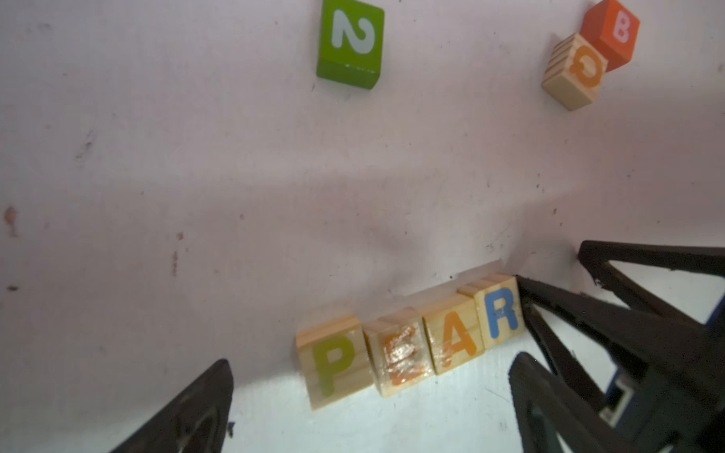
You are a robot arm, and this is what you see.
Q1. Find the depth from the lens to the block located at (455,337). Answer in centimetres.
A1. 13.6cm

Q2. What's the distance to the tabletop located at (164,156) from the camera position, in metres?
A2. 0.113m

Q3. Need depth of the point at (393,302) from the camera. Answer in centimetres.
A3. 14.3cm

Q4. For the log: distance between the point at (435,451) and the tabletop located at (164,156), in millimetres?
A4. 196mm

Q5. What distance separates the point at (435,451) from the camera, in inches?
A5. 5.9in

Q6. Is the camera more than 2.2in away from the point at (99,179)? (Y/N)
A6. Y

